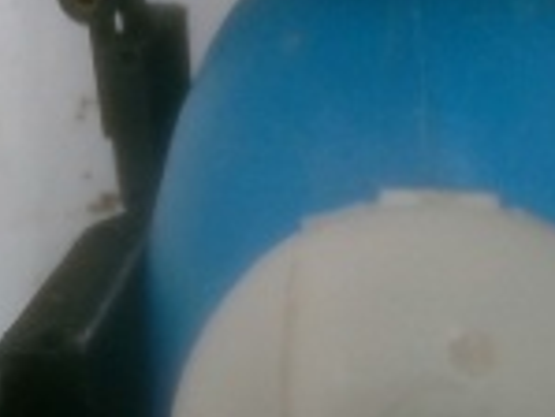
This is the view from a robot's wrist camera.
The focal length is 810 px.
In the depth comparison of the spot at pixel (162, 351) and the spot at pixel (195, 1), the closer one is the spot at pixel (162, 351).
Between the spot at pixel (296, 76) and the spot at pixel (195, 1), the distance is 20.8 cm.
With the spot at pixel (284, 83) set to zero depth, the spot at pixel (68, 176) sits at 19.7 cm.
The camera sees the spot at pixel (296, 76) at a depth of 7.5 cm.
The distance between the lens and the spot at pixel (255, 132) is 7.5 cm.
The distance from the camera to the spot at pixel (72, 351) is 7.1 cm.
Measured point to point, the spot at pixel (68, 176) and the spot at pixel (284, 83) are 20.9 cm apart.
